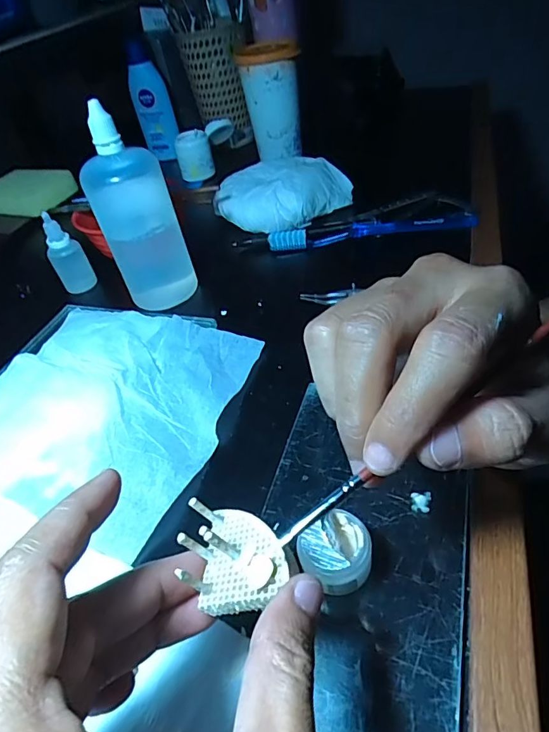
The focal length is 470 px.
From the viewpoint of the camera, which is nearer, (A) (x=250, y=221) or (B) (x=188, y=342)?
(B) (x=188, y=342)

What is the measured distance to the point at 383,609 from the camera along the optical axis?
0.209m

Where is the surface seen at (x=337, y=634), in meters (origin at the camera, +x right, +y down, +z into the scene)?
(0.027, 0.116, 0.204)

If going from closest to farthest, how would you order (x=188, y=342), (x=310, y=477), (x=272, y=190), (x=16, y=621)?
(x=16, y=621), (x=310, y=477), (x=188, y=342), (x=272, y=190)

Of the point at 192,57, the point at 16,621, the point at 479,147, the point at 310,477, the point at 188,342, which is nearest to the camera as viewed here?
the point at 16,621

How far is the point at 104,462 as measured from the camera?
11.06 inches

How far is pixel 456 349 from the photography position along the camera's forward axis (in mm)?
140

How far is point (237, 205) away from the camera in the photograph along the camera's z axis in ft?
1.537

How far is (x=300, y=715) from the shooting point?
0.120m

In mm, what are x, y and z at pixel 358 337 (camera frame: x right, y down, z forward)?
(28, -10, 158)

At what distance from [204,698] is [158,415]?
160 millimetres

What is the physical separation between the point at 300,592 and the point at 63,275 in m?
0.393

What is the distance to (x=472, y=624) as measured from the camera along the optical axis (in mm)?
199

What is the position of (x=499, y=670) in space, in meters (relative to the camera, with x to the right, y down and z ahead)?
(0.089, 0.120, 0.186)

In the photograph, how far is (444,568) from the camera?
0.216 metres

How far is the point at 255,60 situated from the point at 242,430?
0.438m

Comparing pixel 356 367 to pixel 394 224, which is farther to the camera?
pixel 394 224

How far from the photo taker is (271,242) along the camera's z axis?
445 millimetres

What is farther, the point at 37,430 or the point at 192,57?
the point at 192,57

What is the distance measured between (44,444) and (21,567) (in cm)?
19.0

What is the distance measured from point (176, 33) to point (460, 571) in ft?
2.174

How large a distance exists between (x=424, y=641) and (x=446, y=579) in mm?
29

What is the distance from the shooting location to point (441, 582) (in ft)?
0.696
